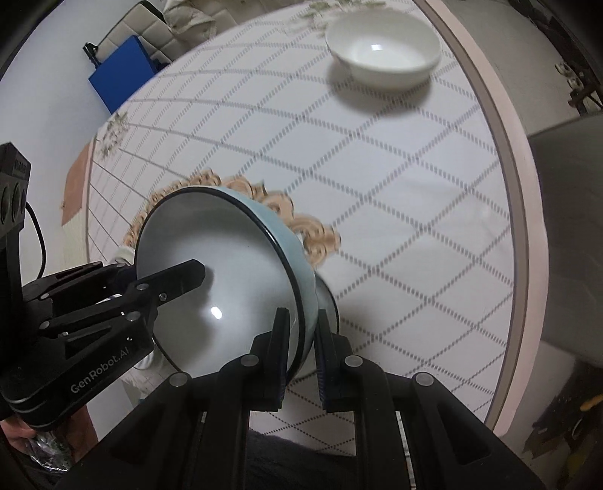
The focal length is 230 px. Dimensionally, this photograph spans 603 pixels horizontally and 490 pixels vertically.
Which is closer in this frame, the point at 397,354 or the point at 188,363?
the point at 188,363

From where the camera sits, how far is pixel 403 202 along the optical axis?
18.8cm

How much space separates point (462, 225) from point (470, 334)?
0.345 feet

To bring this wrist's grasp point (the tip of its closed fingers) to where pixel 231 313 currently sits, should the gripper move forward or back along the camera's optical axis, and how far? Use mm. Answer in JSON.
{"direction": "forward", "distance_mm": 21}

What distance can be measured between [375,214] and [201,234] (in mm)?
144

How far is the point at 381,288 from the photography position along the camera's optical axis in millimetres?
200

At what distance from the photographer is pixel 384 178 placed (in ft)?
0.629

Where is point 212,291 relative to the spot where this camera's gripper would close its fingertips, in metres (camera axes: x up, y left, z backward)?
(0.013, 0.061, -0.021)

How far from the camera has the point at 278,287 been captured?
0.452ft

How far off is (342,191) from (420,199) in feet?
0.238

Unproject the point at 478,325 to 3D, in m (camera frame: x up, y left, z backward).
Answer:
(-0.067, -0.173, -0.169)

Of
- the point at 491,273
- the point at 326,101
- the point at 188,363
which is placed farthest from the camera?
the point at 326,101

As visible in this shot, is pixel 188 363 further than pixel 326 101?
No

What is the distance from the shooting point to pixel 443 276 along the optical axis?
0.180m

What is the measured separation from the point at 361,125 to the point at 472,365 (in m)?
0.268

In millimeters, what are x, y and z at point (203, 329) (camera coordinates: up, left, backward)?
(-52, 68, -148)

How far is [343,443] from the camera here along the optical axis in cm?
21.9

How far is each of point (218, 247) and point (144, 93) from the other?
0.449 metres

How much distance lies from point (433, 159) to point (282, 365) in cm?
20.7

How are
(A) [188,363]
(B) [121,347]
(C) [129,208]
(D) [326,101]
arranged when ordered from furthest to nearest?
(C) [129,208] > (D) [326,101] > (A) [188,363] > (B) [121,347]

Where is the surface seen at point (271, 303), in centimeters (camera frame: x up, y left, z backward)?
(-2.9, 1.8, -14.1)

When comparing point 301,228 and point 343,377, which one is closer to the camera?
point 343,377

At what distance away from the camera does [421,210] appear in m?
0.183

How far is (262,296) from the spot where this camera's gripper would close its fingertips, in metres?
0.031

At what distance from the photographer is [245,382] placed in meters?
0.066

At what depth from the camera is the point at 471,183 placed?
164mm

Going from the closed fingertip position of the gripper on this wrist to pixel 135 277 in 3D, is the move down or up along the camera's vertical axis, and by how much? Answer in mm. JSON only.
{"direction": "up", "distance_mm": 23}
